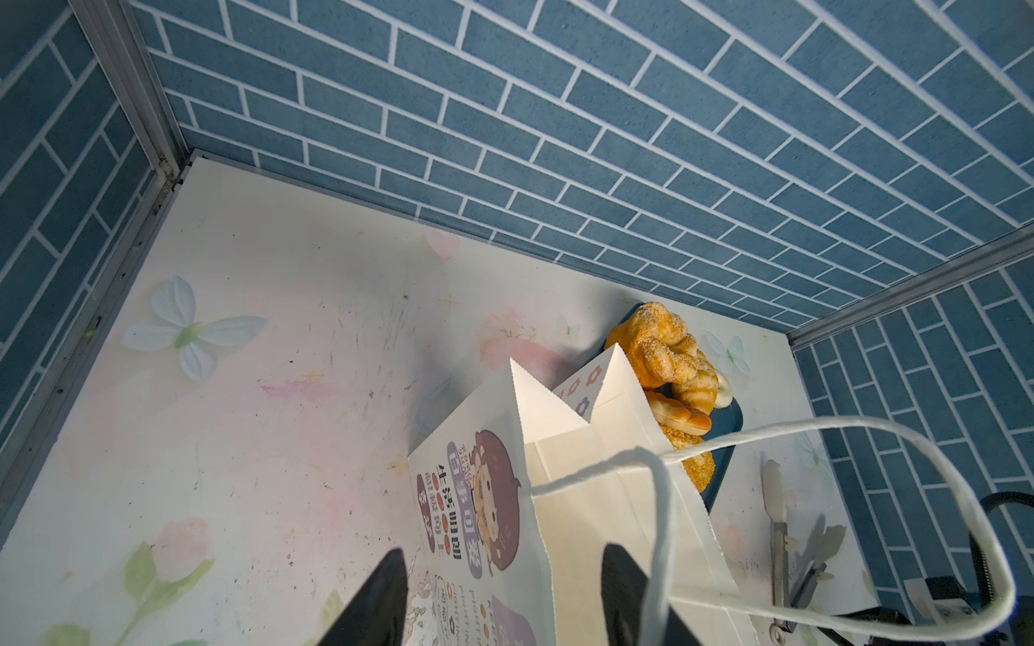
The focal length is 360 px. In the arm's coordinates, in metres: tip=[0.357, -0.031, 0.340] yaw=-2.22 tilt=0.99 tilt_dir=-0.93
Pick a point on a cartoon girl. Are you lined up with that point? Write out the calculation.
Cartoon girl: at (508, 532)
Going straight down, the gripper lands at: (371, 553)
Gap right in the picture ≈ 0.043 m
Gap up in the picture ≈ 0.010 m
Picture right, in the arm's axes = (cos(yaw), sin(yaw)) = (cos(-2.22), sin(-2.22)) = (-0.605, -0.797)
Picture up, in the arm's axes = (-sin(yaw), cos(yaw)) = (0.797, -0.605)
Move = gap right · picture right + gap up · picture up = 0.043 · (-0.605, -0.797) + 0.010 · (0.797, -0.605) = (-0.018, -0.040) m
Target = tip + move = (0.357, -0.031) + (-0.018, -0.040) = (0.339, -0.071) m
Length of the move = √((-0.018)² + (-0.040)²) = 0.044 m
Lined up (within 0.02 m)? 0.044 ≥ 0.02, so no
